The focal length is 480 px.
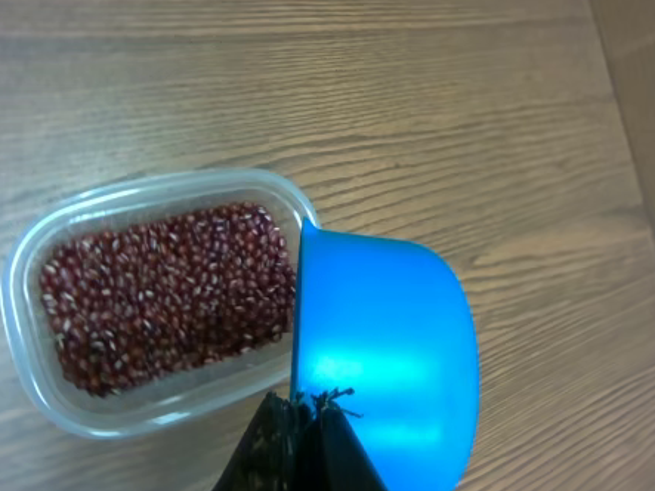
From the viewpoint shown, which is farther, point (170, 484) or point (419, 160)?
point (419, 160)

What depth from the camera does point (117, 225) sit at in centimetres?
24.6

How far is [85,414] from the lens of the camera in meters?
0.213

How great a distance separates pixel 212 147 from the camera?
0.322 meters

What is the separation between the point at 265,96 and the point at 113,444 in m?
0.247

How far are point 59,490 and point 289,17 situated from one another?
34.6 centimetres

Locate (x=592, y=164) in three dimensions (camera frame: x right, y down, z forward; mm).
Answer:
(265, -81, 487)

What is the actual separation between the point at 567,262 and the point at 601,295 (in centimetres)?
5.4

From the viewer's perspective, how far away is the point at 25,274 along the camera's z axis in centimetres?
20.9

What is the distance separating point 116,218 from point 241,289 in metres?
0.082

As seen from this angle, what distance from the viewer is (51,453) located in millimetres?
262

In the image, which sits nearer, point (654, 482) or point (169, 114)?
point (169, 114)

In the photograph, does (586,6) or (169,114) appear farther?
(586,6)

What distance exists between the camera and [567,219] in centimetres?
46.2

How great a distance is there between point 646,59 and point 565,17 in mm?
91

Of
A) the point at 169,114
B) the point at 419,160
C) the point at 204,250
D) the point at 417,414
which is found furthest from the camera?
the point at 419,160

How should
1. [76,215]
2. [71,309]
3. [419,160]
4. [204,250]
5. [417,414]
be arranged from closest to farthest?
1. [417,414]
2. [76,215]
3. [71,309]
4. [204,250]
5. [419,160]

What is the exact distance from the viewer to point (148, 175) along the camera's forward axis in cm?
30.2

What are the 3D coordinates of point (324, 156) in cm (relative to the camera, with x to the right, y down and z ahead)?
(-0.3, -6.7, 35.8)

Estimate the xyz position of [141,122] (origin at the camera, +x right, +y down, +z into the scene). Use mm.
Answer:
(-120, -79, 304)

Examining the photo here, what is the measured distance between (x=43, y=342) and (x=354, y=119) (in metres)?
0.261

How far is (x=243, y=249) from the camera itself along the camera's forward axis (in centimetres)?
28.2

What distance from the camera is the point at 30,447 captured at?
0.846ft
